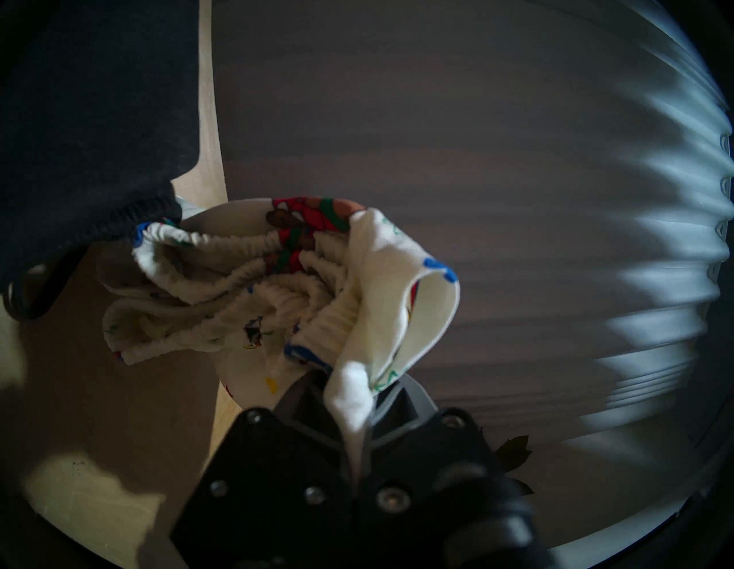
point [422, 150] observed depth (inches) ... 30.9
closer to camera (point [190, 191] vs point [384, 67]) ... point [190, 191]
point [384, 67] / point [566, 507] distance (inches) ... 73.0
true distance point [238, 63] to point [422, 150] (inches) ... 22.7
